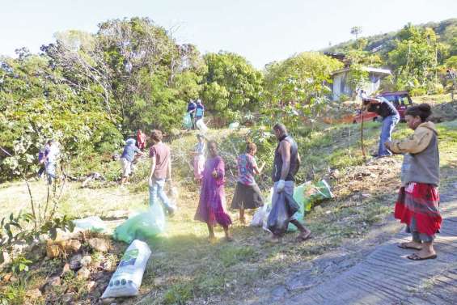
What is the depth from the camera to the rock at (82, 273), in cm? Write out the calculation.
Edges: (76, 273), (90, 273)
Physical size across the view ≈ 18.6 cm
Size in pixels = 90 - 76 = 14 px
Focal length ≈ 330 px
Depth = focal length · physical size / size in pixels = 330 · 18.6 / 14 = 438.4 cm
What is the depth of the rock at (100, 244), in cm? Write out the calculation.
Edges: (87, 241), (110, 246)
Physical size across the view ≈ 32.7 cm
Size in pixels = √((110 - 87)² + (246 - 241)²) = 24 px
Depth = focal length · physical size / size in pixels = 330 · 32.7 / 24 = 449.6 cm
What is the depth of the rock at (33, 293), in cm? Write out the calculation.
Edges: (25, 295), (41, 292)
Physical size across the view ≈ 19.9 cm
Size in pixels = √((41 - 25)² + (295 - 292)²) = 16 px
Depth = focal length · physical size / size in pixels = 330 · 19.9 / 16 = 410.4 cm
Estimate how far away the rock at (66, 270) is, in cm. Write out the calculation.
Edges: (67, 262), (61, 276)
Physical size across the view ≈ 20.4 cm
Size in pixels = √((67 - 61)² + (276 - 262)²) = 15 px
Depth = focal length · physical size / size in pixels = 330 · 20.4 / 15 = 448.8 cm
